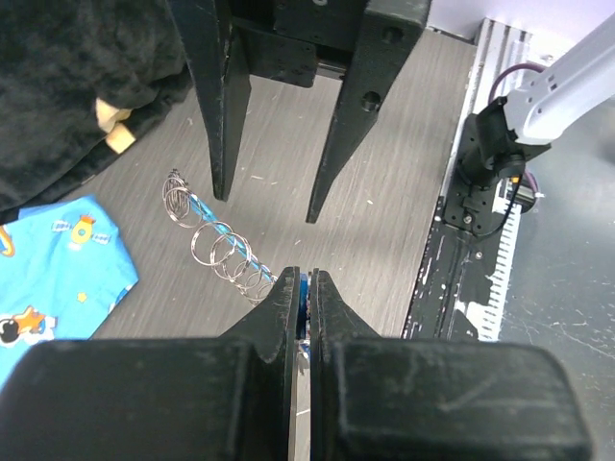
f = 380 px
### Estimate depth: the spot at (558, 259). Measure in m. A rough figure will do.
0.56 metres

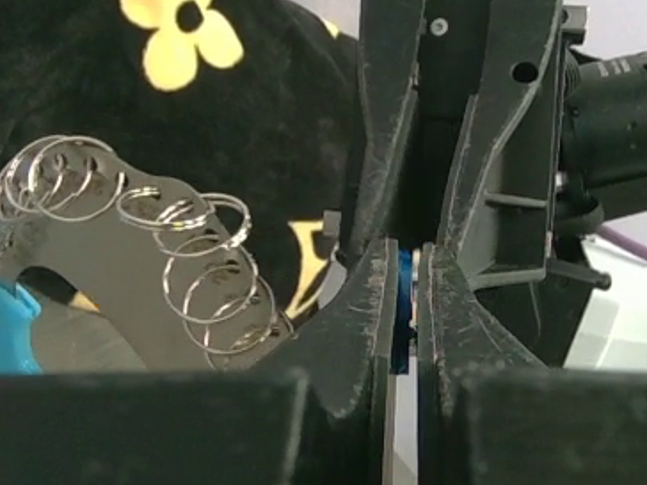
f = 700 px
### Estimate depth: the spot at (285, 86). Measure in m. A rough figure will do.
0.57 metres

